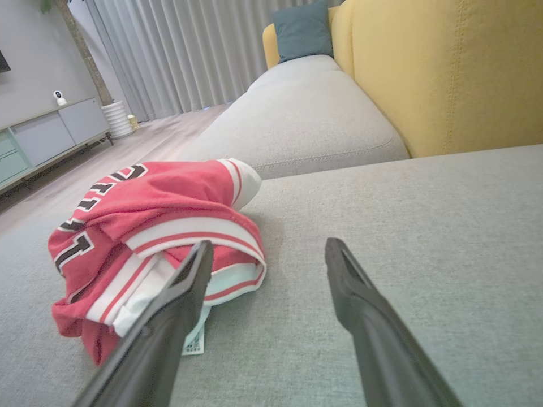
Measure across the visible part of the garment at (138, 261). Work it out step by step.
True span ≈ 13.7 cm
Edge pixels: (55, 267), (264, 254)
Span in pixels = √((264 - 55)² + (267 - 254)²) = 209 px
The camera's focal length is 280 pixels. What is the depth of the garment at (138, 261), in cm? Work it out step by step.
Distance = focal length · true span / span in pixels = 280 · 13.7 / 209 = 18.4 cm
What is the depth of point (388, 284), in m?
0.190
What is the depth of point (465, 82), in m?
0.405
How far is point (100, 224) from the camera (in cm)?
17.2
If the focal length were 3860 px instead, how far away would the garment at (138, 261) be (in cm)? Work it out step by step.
Distance = focal length · true span / span in pixels = 3860 · 13.7 / 209 = 253.0 cm
